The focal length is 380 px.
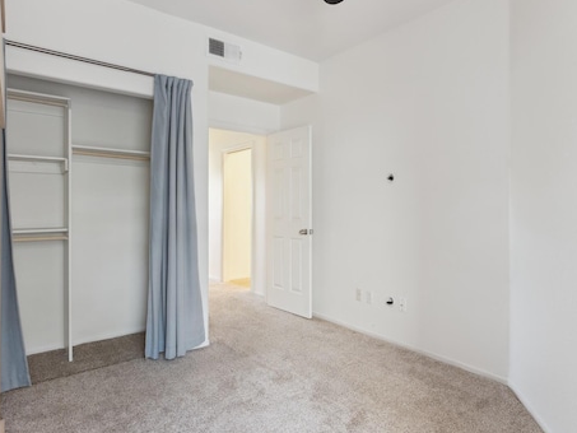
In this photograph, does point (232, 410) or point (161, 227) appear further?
point (161, 227)

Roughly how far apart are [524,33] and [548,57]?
15.9 inches

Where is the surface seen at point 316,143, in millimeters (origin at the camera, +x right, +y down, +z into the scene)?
(323, -812, 4139)

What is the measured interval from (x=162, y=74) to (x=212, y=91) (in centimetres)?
104

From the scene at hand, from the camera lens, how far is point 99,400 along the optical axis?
8.20ft

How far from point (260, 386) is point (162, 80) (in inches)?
95.0

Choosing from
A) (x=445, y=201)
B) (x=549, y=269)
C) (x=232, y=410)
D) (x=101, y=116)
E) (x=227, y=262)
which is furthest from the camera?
(x=227, y=262)

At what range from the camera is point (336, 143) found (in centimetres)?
387

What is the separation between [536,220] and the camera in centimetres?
206

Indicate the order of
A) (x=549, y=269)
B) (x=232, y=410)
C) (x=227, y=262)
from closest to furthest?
(x=549, y=269)
(x=232, y=410)
(x=227, y=262)

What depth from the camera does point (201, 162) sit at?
3.33 metres

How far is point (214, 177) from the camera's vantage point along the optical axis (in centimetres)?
608

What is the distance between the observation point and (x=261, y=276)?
508cm

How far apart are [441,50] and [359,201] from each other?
1.49 meters

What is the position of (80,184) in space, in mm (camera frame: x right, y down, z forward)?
(-1751, -284, 3429)

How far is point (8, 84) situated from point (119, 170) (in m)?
0.97

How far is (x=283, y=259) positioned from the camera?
14.5 feet

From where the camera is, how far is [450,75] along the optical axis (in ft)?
9.12

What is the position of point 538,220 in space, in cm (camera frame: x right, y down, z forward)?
(144, 3, 204)

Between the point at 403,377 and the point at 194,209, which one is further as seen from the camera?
the point at 194,209

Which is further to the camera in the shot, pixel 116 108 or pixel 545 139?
pixel 116 108

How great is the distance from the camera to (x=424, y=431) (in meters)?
1.98

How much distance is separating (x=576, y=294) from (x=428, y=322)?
1452 millimetres
